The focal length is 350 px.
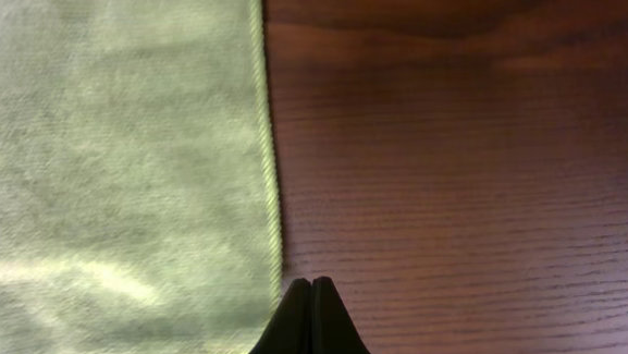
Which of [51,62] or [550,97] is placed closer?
[51,62]

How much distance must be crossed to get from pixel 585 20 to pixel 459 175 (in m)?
0.09

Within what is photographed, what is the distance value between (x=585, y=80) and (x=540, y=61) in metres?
0.03

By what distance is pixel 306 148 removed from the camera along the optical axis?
0.17 m

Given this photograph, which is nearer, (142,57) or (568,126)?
(142,57)

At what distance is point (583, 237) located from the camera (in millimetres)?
184

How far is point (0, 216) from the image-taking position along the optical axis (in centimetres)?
15.3

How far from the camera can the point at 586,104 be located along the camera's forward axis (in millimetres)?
173

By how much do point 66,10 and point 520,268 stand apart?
246 mm

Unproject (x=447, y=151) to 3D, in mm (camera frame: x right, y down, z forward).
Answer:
(64, -12, 171)

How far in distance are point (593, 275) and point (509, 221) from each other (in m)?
0.06

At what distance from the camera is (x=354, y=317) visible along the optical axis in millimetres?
180

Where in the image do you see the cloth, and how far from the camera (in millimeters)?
(106, 168), 158 millimeters

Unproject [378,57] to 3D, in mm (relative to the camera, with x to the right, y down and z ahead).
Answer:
(29, -55, 162)

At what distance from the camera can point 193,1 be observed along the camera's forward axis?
150 millimetres

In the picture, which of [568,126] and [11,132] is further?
[568,126]

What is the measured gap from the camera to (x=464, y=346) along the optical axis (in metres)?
0.19

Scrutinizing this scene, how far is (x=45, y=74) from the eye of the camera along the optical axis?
0.15 m
